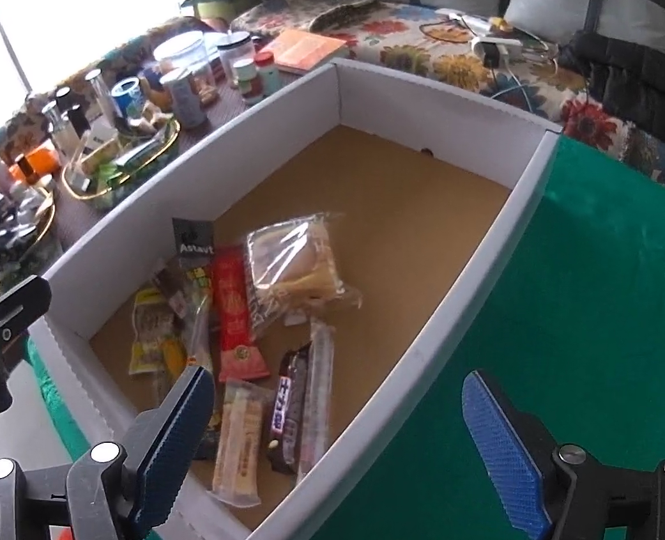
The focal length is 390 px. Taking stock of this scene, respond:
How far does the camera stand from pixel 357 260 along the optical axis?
39.8 cm

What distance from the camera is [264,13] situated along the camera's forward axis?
114.5 cm

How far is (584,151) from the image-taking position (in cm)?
47.5

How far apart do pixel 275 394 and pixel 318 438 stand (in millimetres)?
55

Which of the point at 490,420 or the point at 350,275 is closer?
the point at 490,420

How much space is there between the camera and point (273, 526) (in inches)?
6.82

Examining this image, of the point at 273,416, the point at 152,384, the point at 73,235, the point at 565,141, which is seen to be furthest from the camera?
the point at 73,235

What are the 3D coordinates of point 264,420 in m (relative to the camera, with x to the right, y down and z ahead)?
(-0.056, 0.123, 0.304)

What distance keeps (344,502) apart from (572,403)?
8.20 inches

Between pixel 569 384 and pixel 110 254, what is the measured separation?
0.45 metres

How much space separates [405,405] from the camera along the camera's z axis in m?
0.24

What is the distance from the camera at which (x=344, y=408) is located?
30.7cm

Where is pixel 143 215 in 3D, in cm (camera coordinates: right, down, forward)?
(-19.3, -5.5, 36.7)

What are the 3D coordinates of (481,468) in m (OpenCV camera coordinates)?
(0.116, 0.155, 0.264)

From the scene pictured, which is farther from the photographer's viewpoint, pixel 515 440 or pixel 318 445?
pixel 318 445

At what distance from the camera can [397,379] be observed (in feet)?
0.71

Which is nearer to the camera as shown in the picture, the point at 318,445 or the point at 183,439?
the point at 183,439

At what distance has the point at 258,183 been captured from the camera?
19.05 inches

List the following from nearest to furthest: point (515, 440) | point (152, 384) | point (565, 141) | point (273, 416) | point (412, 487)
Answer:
1. point (515, 440)
2. point (412, 487)
3. point (273, 416)
4. point (152, 384)
5. point (565, 141)

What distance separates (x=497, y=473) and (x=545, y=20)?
1262 millimetres

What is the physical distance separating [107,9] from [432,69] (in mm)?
2192

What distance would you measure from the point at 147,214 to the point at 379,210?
0.823 feet

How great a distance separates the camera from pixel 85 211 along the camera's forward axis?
62.2 cm
